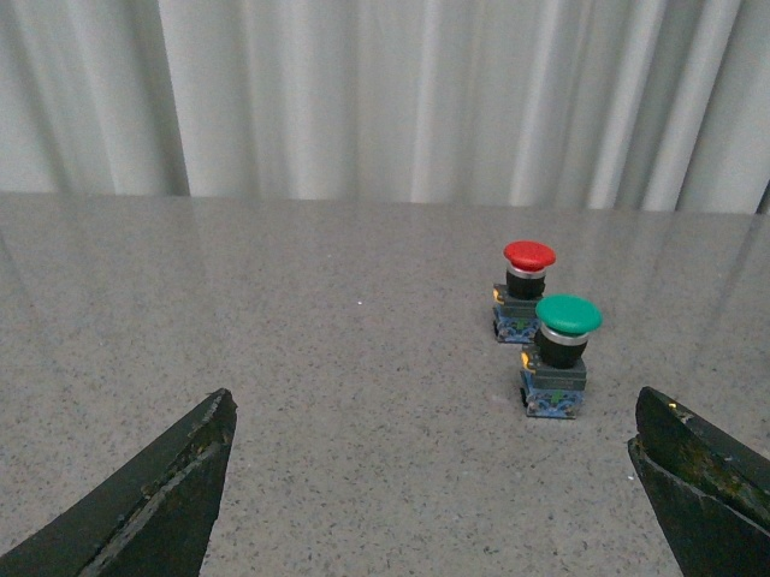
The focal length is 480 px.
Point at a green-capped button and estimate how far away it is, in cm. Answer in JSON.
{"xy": [566, 313], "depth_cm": 27.1}
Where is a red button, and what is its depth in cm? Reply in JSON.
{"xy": [527, 255], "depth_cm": 35.2}
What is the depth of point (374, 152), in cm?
67.1
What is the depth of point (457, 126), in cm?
63.8
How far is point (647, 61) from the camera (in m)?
0.585
